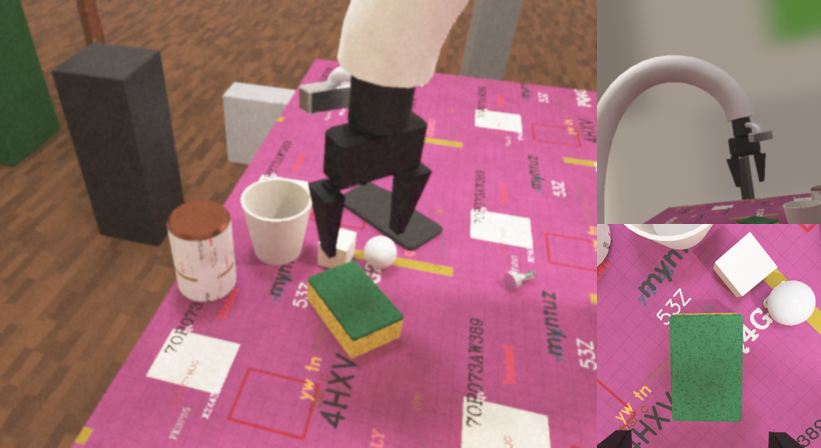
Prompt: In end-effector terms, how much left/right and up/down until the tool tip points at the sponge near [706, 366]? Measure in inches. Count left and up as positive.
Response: (-0.3, +0.7)

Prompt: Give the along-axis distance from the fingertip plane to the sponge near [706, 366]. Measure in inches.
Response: 3.8

